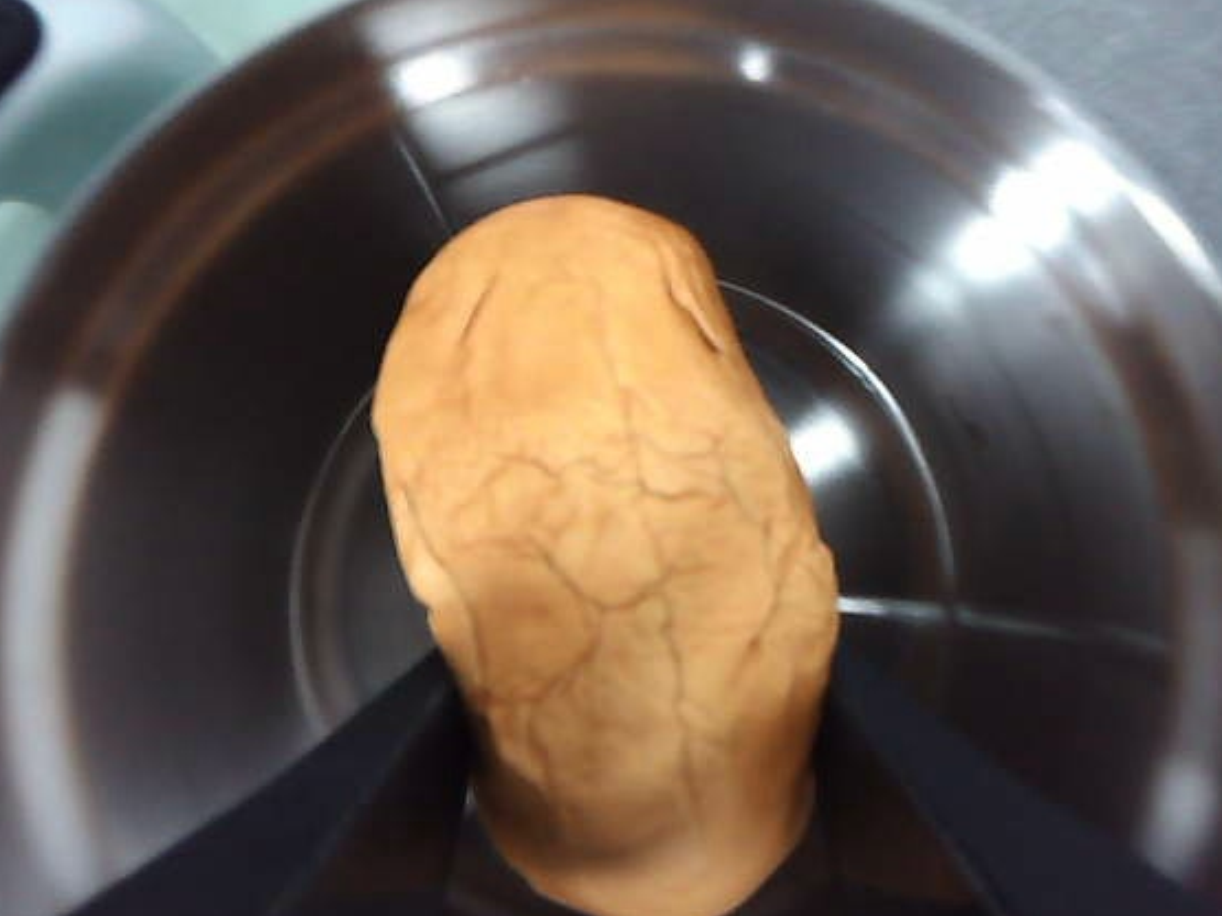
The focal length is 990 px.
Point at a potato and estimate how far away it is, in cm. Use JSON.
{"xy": [615, 555], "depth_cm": 9.9}
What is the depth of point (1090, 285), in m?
0.139
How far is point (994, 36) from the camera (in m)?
0.278
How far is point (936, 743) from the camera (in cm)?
9.2
